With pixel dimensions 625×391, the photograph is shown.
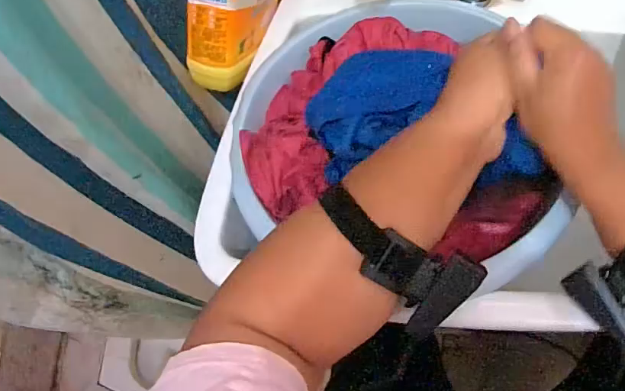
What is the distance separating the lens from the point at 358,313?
308mm

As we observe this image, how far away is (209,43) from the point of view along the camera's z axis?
48.4 centimetres

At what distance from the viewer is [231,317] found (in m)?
0.303

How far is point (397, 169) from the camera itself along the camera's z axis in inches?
12.19

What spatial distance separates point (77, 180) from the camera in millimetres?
397

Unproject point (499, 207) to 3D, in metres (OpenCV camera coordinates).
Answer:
(0.165, 0.013, 0.396)

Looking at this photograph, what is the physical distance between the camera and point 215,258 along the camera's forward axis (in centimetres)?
42.8

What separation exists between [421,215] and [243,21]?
1.002ft

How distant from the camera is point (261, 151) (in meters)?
0.423

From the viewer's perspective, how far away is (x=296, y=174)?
0.423 meters

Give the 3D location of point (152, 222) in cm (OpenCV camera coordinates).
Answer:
(-17.2, 3.3, 48.0)

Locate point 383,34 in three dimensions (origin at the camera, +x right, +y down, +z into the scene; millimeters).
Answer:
(72, -170, 474)

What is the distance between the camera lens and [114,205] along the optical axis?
447 mm
